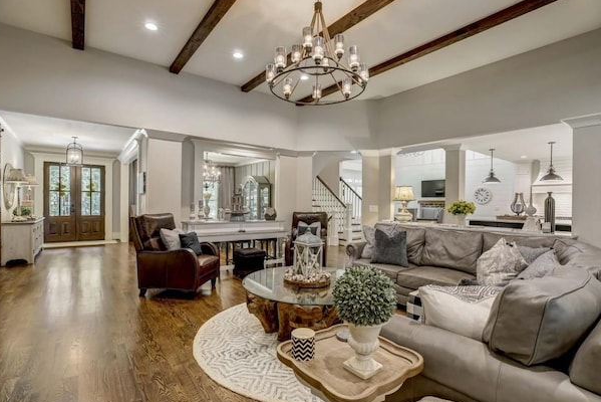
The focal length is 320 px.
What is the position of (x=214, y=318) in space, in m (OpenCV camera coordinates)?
(-0.96, 1.30, 3.48)

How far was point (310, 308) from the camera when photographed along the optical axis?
8.87 ft

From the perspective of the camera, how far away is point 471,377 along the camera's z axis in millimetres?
1246

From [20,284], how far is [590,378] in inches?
246

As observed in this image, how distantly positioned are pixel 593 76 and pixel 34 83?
288 inches

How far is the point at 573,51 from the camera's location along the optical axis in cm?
420

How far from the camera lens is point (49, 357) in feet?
8.41

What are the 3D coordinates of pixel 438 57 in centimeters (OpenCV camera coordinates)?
(210, -217, 486)

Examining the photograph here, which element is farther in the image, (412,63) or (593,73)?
(412,63)

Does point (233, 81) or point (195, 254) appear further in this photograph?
point (233, 81)

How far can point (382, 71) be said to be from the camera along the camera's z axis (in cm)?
524

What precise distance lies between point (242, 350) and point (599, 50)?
213 inches

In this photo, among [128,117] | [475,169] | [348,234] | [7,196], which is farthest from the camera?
[475,169]

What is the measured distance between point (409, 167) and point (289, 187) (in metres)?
7.64

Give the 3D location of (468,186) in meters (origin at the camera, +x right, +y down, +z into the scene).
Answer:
(5.69, -0.49, 10.85)

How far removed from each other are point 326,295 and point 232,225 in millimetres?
3504

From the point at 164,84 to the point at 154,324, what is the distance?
154 inches

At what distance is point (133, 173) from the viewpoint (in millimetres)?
9010

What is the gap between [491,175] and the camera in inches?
331

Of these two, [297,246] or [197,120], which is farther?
[197,120]

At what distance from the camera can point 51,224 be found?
870cm

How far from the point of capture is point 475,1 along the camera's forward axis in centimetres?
348

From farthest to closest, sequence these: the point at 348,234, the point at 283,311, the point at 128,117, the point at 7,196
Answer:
the point at 348,234 → the point at 7,196 → the point at 128,117 → the point at 283,311
